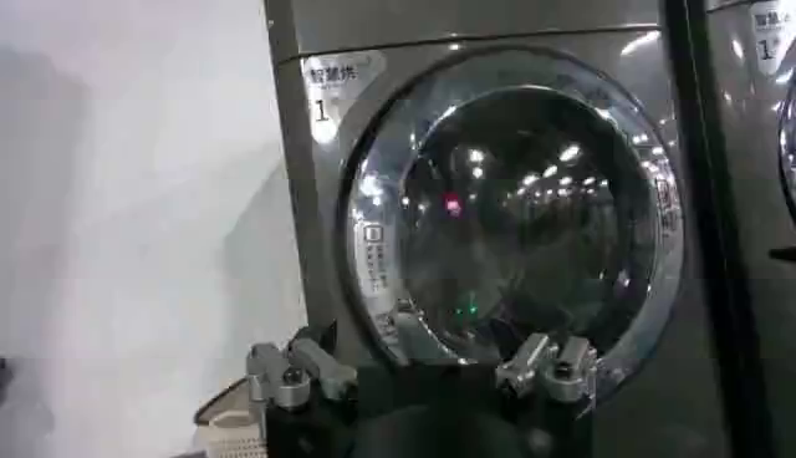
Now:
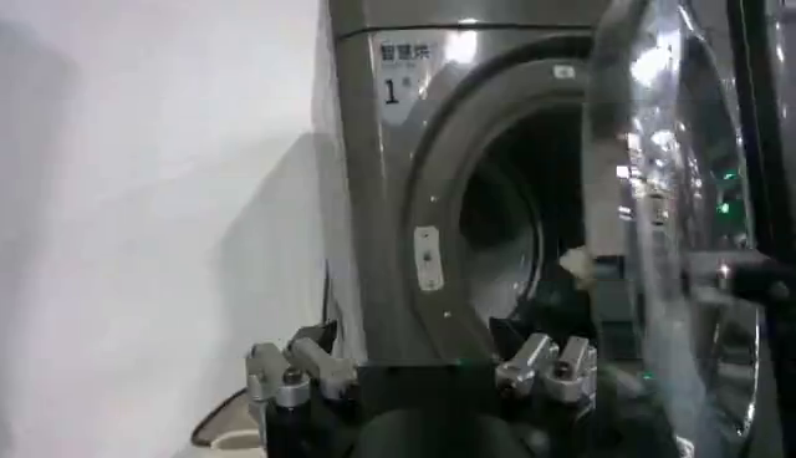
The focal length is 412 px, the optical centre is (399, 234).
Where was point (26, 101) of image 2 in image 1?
[49, 123]
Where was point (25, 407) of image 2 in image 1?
[63, 391]
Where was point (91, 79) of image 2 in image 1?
[102, 99]
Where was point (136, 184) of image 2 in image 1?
[145, 193]
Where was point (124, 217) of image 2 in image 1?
[137, 222]
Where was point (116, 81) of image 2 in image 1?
[124, 100]
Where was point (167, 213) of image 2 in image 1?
[174, 218]
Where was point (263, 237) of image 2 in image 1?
[261, 236]
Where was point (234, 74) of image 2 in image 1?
[229, 85]
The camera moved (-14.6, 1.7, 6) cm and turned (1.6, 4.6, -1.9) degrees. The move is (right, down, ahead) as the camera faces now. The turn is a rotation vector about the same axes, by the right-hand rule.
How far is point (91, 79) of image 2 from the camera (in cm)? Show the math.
In image 1: (102, 99)
Lens distortion: small
Without the rotation = (102, 99) rotated by (-1.6, -4.6, 1.9) degrees = (57, 93)
Disparity in x = 57 − 91 = -34 px
Pixels from centre = 57 − 399 = -342 px
Depth = (focal length × move right − pixels from centre × move ahead) / disparity = (412 × (-14.6) − (-342) × 6) / (-34) = (-6015.2 − (-2052)) / (-34) = -3963.2 / (-34) = 116.6 cm
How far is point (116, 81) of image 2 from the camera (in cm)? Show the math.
In image 1: (124, 100)
Lens distortion: small
Without the rotation = (124, 100) rotated by (-1.6, -4.6, 1.9) degrees = (81, 95)
Disparity in x = 81 − 116 = -35 px
Pixels from centre = 81 − 399 = -318 px
Depth = (focal length × move right − pixels from centre × move ahead) / disparity = (412 × (-14.6) − (-318) × 6) / (-35) = (-6015.2 − (-1908)) / (-35) = -4107.2 / (-35) = 117.3 cm
